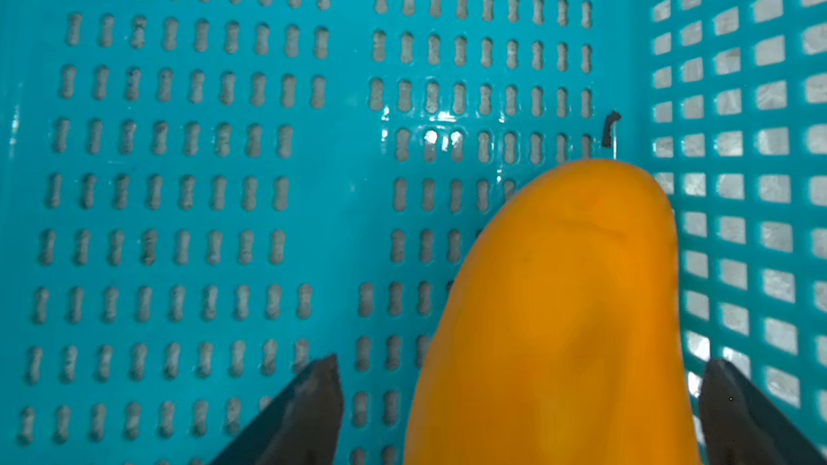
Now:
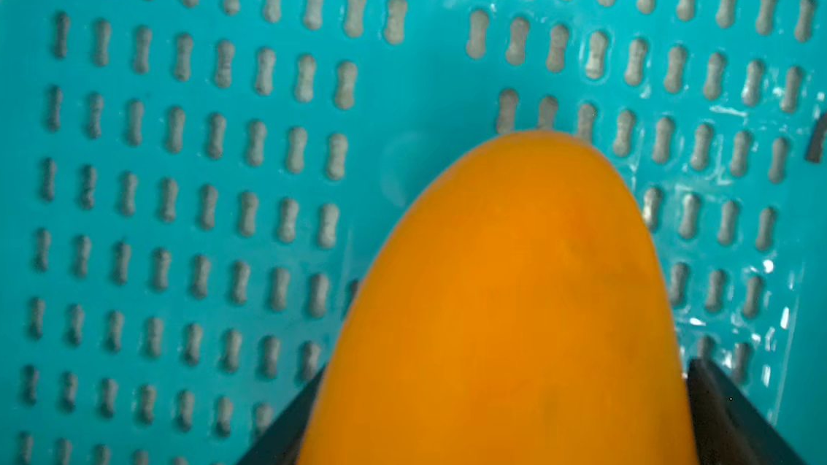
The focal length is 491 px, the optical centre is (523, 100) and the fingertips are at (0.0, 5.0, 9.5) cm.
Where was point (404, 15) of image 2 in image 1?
[323, 89]
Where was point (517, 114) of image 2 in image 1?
[409, 144]
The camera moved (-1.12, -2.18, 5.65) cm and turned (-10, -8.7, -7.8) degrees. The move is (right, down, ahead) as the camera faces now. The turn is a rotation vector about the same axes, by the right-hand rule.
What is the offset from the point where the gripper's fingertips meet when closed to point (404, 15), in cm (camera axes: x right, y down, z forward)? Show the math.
Match in image 1: (323, 89)
Lens distortion: small, but non-square pixels can throw off triangulation
Estimated depth ~ 11.2 cm
Right of the camera = (x - centre x) * depth / focal length = (404 - 523) * 11.2 / 491 = -2.7 cm
Down from the camera = (y - centre y) * depth / focal length = (15 - 100) * 11.2 / 491 = -1.9 cm
From the fingertips = (right, down, depth) - fingertips = (-2.7, -1.9, 11.2) - (0.0, 5.0, 9.5) = (-2.7, -6.9, 1.7) cm
Between the fingers? no
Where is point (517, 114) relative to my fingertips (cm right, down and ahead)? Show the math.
Match in image 1: (409, 144)
Lens distortion: small
With the camera's turn undone = (409, 144) rotated by (10, 8.7, 7.8) degrees = (486, 48)
Shift in y = 48 - 114 = -66 px
Pixels from centre = 48 - 100 = -52 px
Depth = (focal length * move down - pixels from centre * move ahead) / shift = (491 * (-2.18) - (-52) * 5.65) / (-66) = (-1070.38 - (-293.8)) / (-66) = -776.58 / (-66) = 11.8 cm
Right of the camera = (x - centre x) * depth / focal length = (517 - 523) * 11.8 / 491 = -0.1 cm
Down from the camera = (y - centre y) * depth / focal length = (114 - 100) * 11.8 / 491 = 0.3 cm
From the fingertips = (right, down, depth) - fingertips = (-0.1, 0.3, 11.8) - (0.0, 5.0, 9.5) = (-0.1, -4.7, 2.3) cm
Between the fingers? no
